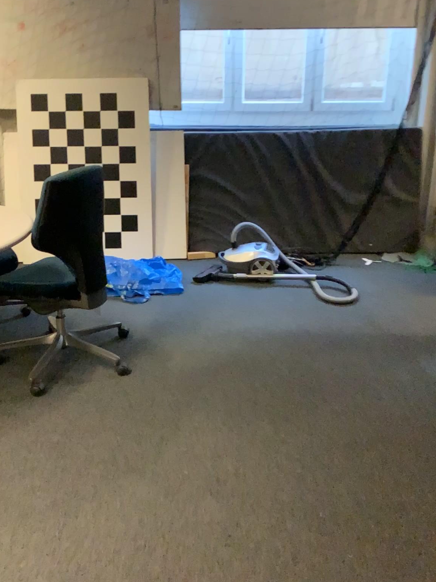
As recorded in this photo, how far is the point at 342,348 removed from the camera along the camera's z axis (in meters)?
3.11

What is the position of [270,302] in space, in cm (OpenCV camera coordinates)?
(32, 7, 364)

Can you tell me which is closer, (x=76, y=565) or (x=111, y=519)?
(x=76, y=565)

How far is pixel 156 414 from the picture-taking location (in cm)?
258

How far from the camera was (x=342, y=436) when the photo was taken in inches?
95.5

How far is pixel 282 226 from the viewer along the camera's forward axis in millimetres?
4416

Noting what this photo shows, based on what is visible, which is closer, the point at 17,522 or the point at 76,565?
the point at 76,565

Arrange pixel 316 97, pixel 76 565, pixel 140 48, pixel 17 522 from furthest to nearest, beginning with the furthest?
pixel 316 97 > pixel 140 48 > pixel 17 522 > pixel 76 565

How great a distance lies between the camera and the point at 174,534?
1.96m

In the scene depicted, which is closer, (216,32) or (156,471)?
(156,471)

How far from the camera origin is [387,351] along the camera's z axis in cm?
308

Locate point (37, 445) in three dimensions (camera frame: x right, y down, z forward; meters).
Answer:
(-0.70, 0.60, 2.36)

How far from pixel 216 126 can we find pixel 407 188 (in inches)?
57.2

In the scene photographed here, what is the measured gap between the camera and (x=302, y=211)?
4.39 meters

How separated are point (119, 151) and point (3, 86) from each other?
96cm

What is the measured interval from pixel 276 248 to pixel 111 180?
4.20ft

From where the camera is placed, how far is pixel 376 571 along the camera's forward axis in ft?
6.02

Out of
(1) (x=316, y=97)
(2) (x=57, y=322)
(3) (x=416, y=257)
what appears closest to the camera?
(2) (x=57, y=322)

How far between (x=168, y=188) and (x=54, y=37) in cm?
129

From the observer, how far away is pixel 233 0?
4.01 meters

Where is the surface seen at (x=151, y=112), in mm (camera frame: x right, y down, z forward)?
(-468, -1256, 4175)

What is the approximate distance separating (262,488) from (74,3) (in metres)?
3.37

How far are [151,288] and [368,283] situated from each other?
1394 millimetres
